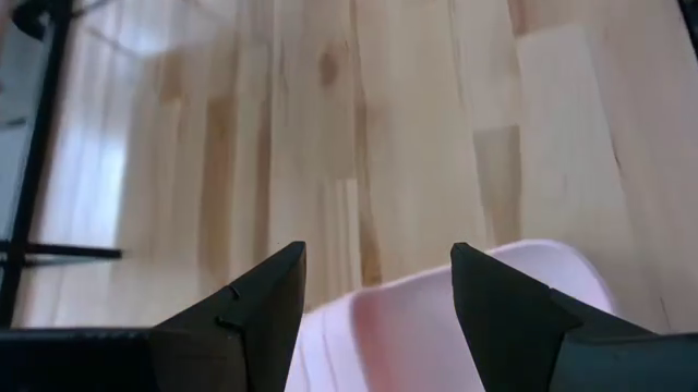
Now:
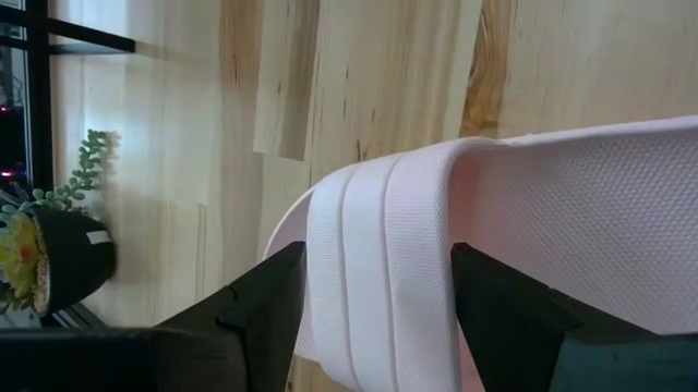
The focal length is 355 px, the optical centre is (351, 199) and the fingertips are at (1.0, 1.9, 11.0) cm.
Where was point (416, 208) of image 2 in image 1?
[341, 334]
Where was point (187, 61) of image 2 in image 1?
[170, 259]
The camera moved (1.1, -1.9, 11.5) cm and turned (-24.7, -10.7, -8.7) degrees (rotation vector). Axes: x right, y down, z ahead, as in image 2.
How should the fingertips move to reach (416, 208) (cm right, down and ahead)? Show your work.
In image 1: (341, 334)
Lens distortion: small, but the point shifts too little to triangulate reliably
Estimated depth ≈ 10.9 cm
Right of the camera = (x - centre x) * depth / focal length = (416 - 351) * 10.9 / 355 = 2.0 cm
Down from the camera = (y - centre y) * depth / focal length = (208 - 199) * 10.9 / 355 = 0.3 cm
From the fingertips = (right, down, depth) - fingertips = (2.0, 0.3, 10.9) - (1.0, 1.9, 11.0) = (1.0, -1.6, -0.1) cm
If I closed now, would that point be between the fingertips? maybe
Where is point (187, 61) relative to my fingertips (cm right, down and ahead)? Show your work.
In image 1: (170, 259)
Lens distortion: small
With the camera's turn undone = (170, 259) rotated by (24.7, 10.7, 8.7) degrees = (248, 82)
Disparity in x = 248 - 187 = 61 px
Pixels from centre = 248 - 351 = -103 px
Depth = (focal length * move right - pixels from centre * move ahead) / disparity = (355 * 1.1 - (-103) * 11.5) / 61 = (390.5 - (-1184.5)) / 61 = 1575 / 61 = 25.8 cm
Right of the camera ≈ -12.0 cm
Down from the camera ≈ -10.1 cm
From the fingertips = (right, down, depth) - fingertips = (-12.0, -10.1, 25.8) - (1.0, 1.9, 11.0) = (-13.0, -12.0, 14.8) cm
If I closed now, would that point be between the fingertips? no
